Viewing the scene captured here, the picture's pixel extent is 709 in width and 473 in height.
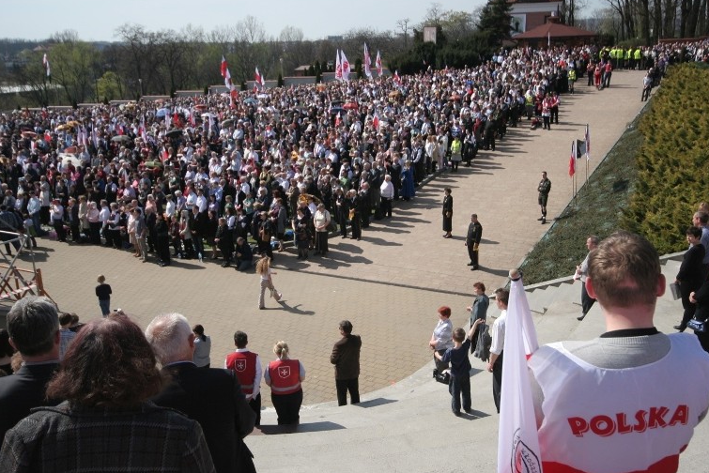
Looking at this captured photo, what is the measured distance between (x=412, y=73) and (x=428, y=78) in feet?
42.8

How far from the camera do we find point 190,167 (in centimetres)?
2273

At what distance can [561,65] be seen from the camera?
36999 mm

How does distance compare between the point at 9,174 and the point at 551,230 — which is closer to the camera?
the point at 551,230

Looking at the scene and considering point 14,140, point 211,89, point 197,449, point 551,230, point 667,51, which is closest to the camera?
point 197,449

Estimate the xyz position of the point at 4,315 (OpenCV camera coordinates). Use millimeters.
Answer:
(-6084, 1378, 10795)

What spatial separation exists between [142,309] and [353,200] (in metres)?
6.73

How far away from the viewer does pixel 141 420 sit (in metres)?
2.13

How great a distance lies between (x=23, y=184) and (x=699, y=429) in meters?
21.7

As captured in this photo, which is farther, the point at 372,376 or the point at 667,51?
the point at 667,51

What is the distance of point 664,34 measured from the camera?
64.2 meters

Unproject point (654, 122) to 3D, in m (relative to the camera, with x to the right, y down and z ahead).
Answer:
(10.36, -3.95, 21.59)

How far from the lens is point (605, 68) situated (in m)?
37.4

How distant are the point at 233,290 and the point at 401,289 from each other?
4140 millimetres

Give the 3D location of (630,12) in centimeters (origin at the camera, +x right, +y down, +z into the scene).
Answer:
(3269, -2651, 7391)

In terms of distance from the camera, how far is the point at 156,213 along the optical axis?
17870mm

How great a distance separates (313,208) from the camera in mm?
17481

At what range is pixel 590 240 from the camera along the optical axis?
8.72m

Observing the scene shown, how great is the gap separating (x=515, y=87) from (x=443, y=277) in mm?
19382

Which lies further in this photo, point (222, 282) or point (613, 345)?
point (222, 282)

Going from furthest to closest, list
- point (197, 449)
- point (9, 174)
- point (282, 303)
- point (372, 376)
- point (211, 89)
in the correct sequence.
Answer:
point (211, 89)
point (9, 174)
point (282, 303)
point (372, 376)
point (197, 449)

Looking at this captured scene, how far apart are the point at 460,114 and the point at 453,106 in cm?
268

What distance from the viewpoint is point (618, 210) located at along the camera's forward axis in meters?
15.7
